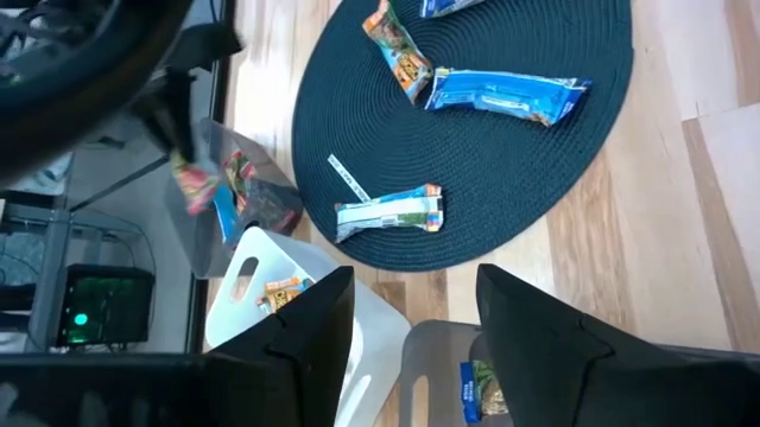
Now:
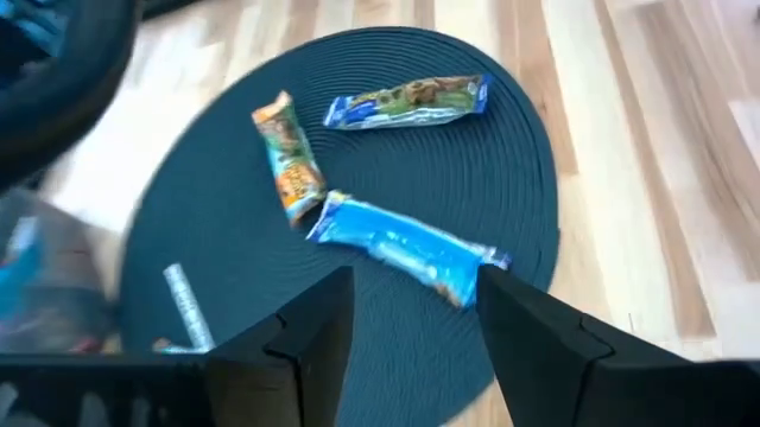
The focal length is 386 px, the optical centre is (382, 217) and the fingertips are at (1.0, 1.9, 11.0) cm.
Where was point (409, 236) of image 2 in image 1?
[504, 85]
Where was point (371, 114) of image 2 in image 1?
out of view
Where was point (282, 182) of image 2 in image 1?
[398, 71]
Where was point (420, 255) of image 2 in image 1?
[515, 95]
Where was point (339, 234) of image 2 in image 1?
[449, 98]
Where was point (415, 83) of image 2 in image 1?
out of view
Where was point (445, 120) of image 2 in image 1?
out of view
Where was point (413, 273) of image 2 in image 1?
[511, 112]
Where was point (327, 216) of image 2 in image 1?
[437, 88]
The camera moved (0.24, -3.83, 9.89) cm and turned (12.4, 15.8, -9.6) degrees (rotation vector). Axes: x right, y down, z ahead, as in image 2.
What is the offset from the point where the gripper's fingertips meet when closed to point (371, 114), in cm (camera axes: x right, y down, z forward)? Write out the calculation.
Same point in image 1: out of view, so can't triangulate
Depth ≈ 30.0 cm
Right of the camera = (x - centre x) × depth / focal length = (371 - 382) × 30.0 / 386 = -0.9 cm
Down from the camera = (y - centre y) × depth / focal length = (114 - 217) × 30.0 / 386 = -8.0 cm
Offset = (right, down, depth) - fingertips = (-0.9, -8.0, 30.0) - (1.0, 1.9, 11.0) = (-1.9, -9.9, 19.0) cm
Would the fingertips close on that exact spot? no
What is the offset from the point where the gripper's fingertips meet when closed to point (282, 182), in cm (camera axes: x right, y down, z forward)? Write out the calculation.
Same point in image 1: (398, 71)
Lens distortion: small
Corrected for the turn = (398, 71) rotated by (-12.4, -15.8, 9.6) degrees = (309, 155)
Shift in x = 309 - 282 = 27 px
Pixels from centre = 309 - 382 = -73 px
Depth = (focal length × move right - pixels from centre × move ahead) / shift = (386 × 0.24 - (-73) × 9.89) / 27 = (92.64 - (-721.97)) / 27 = 814.61 / 27 = 30.2 cm
Right of the camera = (x - centre x) × depth / focal length = (282 - 382) × 30.2 / 386 = -7.8 cm
Down from the camera = (y - centre y) × depth / focal length = (182 - 217) × 30.2 / 386 = -2.7 cm
Offset = (right, down, depth) - fingertips = (-7.8, -2.7, 30.2) - (1.0, 1.9, 11.0) = (-8.8, -4.6, 19.2) cm
Would the fingertips close on that exact spot? no
